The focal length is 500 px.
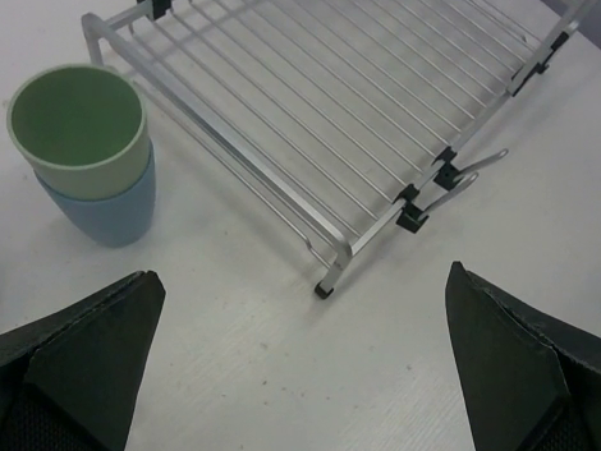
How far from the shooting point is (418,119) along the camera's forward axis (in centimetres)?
54.4

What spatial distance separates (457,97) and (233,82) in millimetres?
254

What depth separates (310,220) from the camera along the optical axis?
0.367m

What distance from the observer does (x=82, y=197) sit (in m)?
0.328

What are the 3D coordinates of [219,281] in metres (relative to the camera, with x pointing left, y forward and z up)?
(0.069, 0.432, -0.048)

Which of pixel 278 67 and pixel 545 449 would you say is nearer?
pixel 545 449

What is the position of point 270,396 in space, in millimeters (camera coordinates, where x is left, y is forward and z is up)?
(24, 397, -136)

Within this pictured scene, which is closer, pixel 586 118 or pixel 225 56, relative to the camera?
pixel 225 56

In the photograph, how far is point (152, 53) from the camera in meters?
0.523

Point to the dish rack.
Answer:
[329,81]

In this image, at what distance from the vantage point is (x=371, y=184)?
1.619ft

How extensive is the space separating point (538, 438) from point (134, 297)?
0.099 m

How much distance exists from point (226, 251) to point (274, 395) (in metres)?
0.130

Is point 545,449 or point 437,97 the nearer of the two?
point 545,449

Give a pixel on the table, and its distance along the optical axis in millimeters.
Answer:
(229,426), 384 millimeters

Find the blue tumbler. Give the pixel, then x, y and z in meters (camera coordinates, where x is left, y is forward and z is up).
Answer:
[101,206], at (0.133, 0.340, 0.013)

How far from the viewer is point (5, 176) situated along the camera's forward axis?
1.456 ft

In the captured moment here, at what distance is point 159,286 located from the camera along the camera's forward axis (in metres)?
0.151

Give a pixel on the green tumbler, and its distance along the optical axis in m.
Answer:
(77, 118), 0.354 m

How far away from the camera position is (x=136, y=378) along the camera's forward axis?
0.134m
